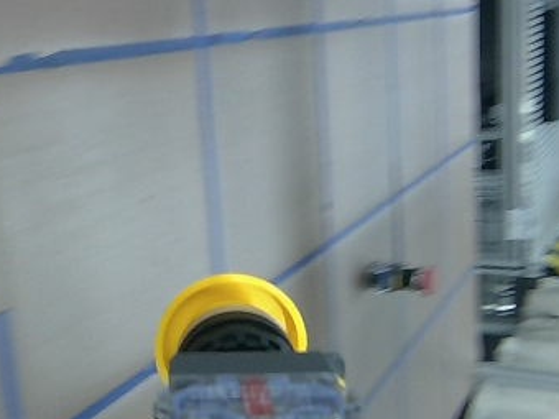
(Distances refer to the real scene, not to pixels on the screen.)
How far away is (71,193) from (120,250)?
6.8 cm

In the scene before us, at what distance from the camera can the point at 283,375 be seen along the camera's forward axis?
0.485ft

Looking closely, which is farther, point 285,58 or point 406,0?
point 406,0

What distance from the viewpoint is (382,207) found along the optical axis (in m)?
1.05

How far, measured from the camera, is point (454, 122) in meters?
1.37

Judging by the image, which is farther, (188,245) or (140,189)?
(188,245)

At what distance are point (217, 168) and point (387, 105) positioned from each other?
445 millimetres

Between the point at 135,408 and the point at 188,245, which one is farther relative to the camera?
the point at 188,245

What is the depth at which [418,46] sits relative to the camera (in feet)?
3.83

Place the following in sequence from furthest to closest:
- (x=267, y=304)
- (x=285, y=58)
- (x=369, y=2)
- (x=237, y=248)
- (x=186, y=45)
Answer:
(x=369, y=2) → (x=285, y=58) → (x=237, y=248) → (x=186, y=45) → (x=267, y=304)

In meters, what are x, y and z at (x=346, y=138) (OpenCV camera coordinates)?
(0.078, -0.084, 0.923)

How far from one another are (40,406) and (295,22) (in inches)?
18.85

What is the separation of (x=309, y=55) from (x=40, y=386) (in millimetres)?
485

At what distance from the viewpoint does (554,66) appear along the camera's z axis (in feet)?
7.03

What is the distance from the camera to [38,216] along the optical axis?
46.7 cm

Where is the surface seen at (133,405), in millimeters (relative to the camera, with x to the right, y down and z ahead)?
(-109, 147, 562)

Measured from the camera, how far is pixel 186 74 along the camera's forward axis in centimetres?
61.3

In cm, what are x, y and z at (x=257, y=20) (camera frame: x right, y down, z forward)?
(-2.1, -17.7, 71.6)

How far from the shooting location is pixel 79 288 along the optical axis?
503mm

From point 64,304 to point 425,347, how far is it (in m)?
0.85

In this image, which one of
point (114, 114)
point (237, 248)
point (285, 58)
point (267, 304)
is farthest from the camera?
point (285, 58)

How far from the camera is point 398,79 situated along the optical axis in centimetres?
108.6

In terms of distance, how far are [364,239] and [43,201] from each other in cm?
57.8
